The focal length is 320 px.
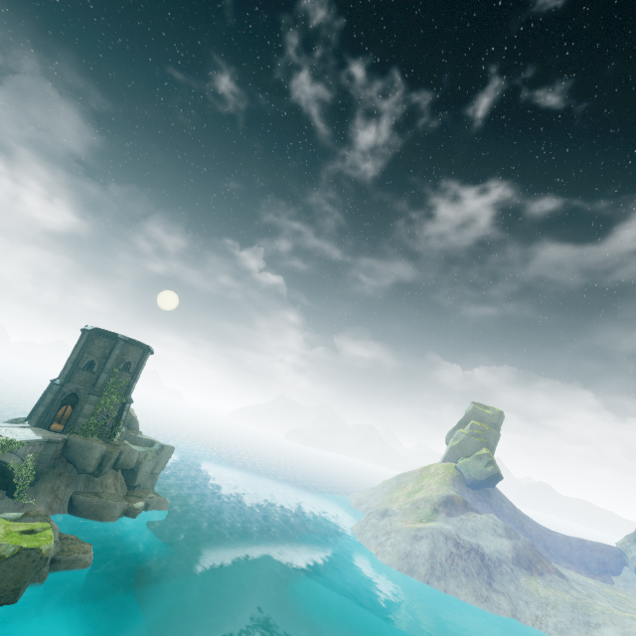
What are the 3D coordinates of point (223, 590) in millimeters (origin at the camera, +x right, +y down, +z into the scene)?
(-9923, 28522, 33250)

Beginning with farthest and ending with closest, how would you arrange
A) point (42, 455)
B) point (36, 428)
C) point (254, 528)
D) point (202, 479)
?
point (202, 479), point (254, 528), point (36, 428), point (42, 455)

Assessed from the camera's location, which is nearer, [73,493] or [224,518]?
[73,493]

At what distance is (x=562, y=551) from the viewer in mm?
49312

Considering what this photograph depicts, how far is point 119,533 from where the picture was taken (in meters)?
27.5

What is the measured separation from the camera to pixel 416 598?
30594 mm

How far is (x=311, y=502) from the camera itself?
68500 millimetres

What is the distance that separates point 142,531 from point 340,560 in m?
22.5

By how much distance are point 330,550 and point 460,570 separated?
16.5 m

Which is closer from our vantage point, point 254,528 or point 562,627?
point 562,627

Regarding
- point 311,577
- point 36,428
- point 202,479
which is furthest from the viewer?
point 202,479

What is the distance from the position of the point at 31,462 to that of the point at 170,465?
6360 cm

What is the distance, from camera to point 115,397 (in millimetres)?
31469

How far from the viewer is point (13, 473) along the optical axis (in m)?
22.6

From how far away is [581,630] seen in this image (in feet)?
91.5

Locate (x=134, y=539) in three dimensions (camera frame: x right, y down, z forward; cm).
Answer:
(-1677, 2023, 2909)

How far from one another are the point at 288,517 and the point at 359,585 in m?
34.0

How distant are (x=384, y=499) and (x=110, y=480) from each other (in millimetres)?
48452

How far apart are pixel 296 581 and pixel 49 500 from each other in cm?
2477

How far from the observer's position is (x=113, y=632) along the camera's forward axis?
20.0 m

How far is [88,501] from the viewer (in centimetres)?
2566

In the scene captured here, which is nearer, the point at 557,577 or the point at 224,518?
the point at 557,577

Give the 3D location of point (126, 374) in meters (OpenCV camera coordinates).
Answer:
(-19.59, 5.75, 32.56)
